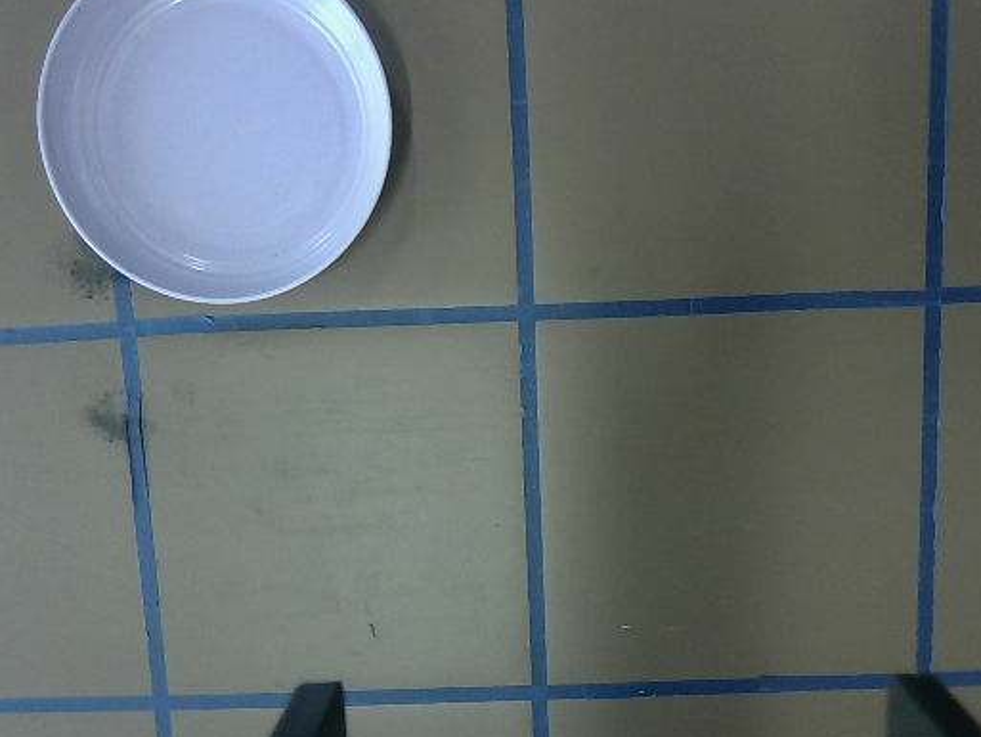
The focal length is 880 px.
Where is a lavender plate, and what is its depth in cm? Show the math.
Position in the image: (215, 115)
Opposite edges: (37, 120), (391, 120)
Size in pixels = 391 - 37 = 354 px
Real size ≈ 20.0 cm
Distance = focal length × real size / size in pixels = 880 × 20.0 / 354 = 49.7 cm
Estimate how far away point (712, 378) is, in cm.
53.0
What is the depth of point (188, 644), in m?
0.557
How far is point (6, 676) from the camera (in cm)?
56.2
